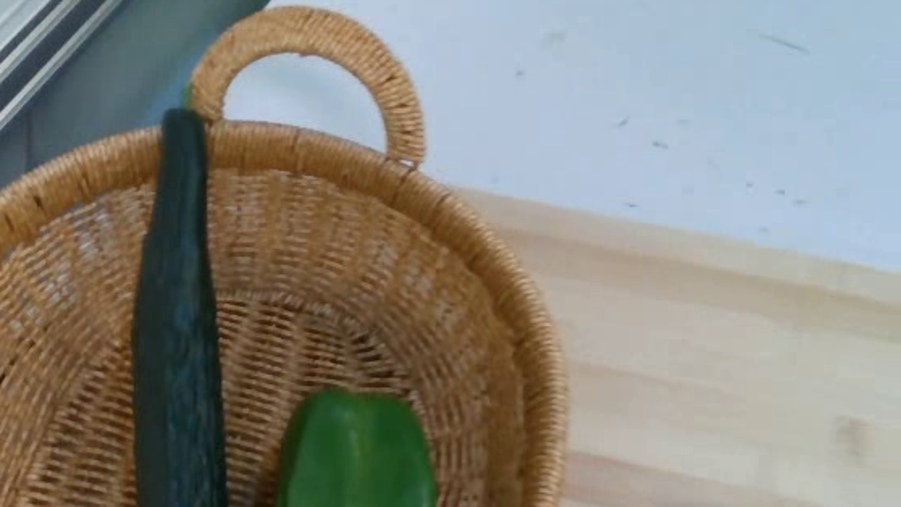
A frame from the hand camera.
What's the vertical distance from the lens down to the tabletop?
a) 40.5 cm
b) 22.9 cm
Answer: a)
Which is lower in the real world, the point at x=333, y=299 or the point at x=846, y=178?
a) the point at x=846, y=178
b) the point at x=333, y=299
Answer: a)
